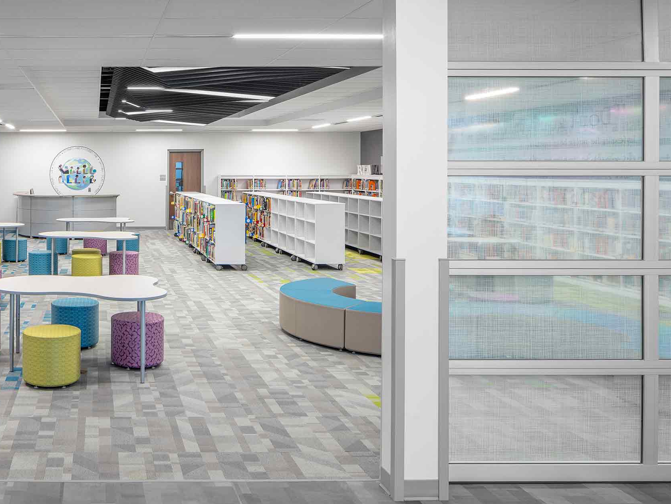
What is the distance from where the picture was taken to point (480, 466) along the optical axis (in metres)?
4.05

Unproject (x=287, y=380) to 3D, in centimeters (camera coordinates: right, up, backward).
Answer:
(-42, -110, -625)

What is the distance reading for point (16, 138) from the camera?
2131cm

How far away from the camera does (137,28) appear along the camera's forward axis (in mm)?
5470

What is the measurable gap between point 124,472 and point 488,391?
6.91 ft

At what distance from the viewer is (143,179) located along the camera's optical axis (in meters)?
22.2

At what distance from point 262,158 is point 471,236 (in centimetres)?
1934

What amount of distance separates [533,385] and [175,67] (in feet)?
18.7

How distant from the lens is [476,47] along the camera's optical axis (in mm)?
3960

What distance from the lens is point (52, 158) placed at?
849 inches

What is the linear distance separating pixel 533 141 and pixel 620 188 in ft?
1.84

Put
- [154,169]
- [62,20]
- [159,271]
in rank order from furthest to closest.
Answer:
[154,169]
[159,271]
[62,20]

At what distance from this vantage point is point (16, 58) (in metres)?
6.98

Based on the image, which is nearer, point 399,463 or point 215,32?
point 399,463

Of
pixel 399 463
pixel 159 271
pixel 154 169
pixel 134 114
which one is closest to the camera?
pixel 399 463

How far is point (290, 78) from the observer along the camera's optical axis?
11081 millimetres

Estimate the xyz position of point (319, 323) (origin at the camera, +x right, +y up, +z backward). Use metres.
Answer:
(-0.17, -0.73, -7.53)

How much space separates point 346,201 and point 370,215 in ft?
5.27

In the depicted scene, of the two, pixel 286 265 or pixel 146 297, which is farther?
pixel 286 265

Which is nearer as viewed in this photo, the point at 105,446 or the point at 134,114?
the point at 105,446

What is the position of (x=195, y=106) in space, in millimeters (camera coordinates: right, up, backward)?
(-2975, 3091, -15323)

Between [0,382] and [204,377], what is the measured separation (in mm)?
1670

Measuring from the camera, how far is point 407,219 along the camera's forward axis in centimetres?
387
